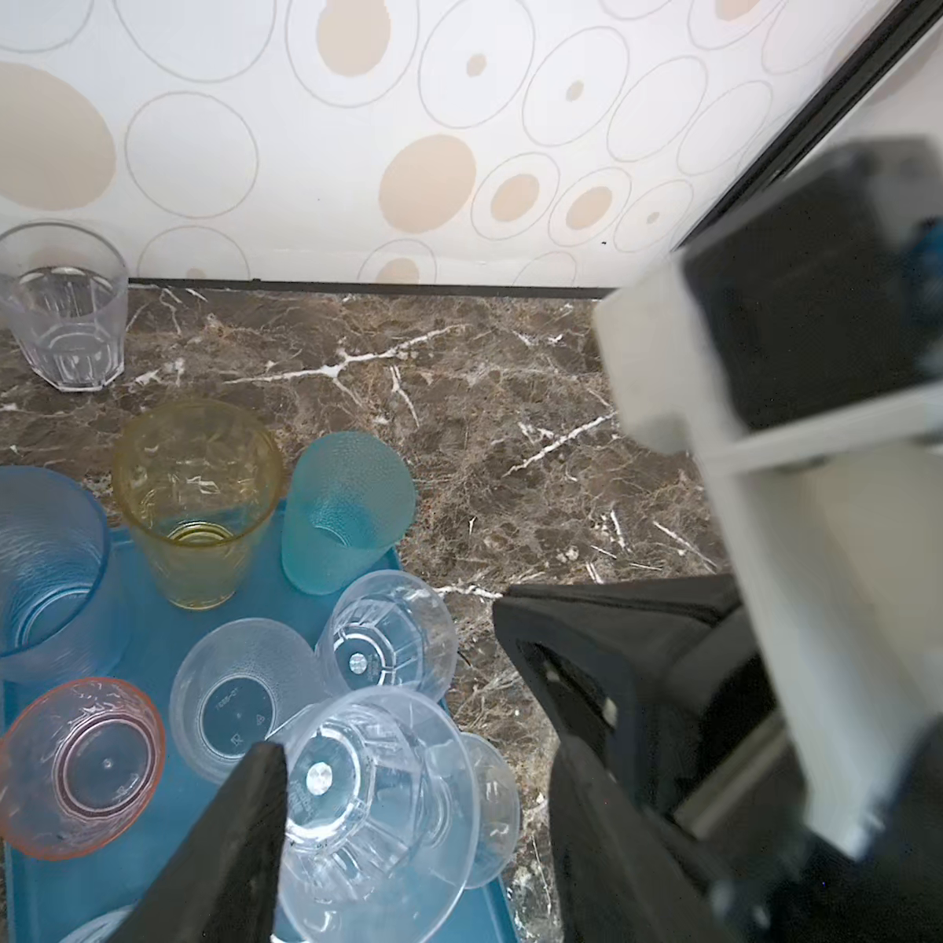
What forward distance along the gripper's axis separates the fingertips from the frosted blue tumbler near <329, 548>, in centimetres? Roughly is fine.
Roughly 21 cm
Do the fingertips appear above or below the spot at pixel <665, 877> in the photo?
Above
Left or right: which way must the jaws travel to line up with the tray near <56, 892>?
Left
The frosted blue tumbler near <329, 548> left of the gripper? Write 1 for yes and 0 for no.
1
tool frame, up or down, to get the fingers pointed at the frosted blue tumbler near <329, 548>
Down
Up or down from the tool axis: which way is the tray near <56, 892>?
Down
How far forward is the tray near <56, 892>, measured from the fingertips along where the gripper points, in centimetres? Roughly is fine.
Roughly 10 cm
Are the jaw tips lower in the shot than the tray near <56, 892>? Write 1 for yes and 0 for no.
0
